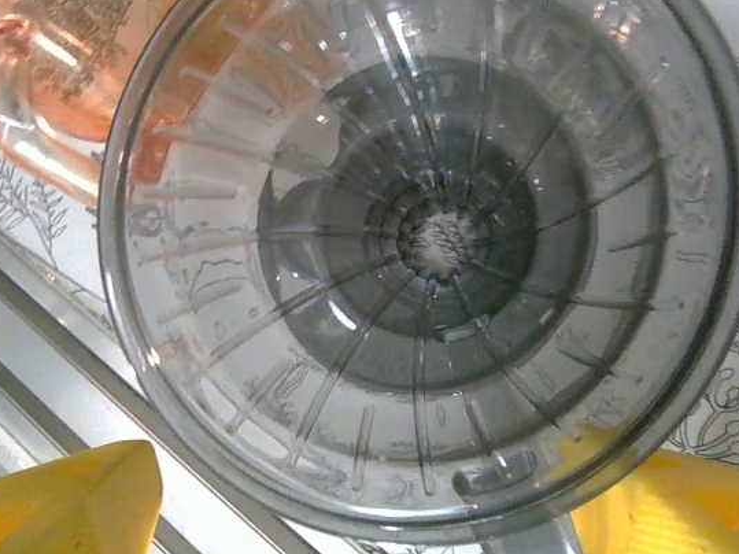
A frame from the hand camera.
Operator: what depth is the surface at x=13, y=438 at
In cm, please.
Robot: 20.5 centimeters.
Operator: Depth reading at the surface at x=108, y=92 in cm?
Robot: 19.5 centimeters.
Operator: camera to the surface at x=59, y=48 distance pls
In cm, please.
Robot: 20.1 centimeters.
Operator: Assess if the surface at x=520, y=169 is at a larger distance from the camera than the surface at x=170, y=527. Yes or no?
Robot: No.
